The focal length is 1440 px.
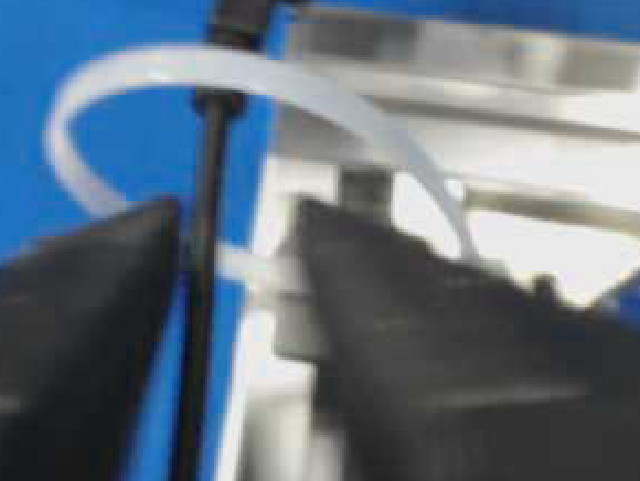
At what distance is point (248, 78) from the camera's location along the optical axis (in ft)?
0.482

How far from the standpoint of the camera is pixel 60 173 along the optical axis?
167 mm

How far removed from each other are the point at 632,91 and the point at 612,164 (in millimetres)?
12

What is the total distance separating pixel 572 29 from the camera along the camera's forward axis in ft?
0.783

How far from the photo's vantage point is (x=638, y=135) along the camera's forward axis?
0.200 metres

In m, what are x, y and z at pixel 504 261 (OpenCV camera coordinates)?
(0.025, 0.003, 0.193)

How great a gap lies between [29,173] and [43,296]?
0.116m

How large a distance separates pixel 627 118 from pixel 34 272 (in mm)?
109

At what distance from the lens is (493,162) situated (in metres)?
0.197

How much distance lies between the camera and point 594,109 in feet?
0.659

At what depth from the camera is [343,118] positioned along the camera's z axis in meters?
0.148

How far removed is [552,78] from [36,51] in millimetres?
84

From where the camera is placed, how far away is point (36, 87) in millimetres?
228

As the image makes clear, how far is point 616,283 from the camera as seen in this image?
0.196m

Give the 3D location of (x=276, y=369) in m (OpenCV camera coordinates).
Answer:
(-0.006, 0.016, 0.184)

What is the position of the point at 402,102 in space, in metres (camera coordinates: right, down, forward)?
(0.012, -0.019, 0.201)
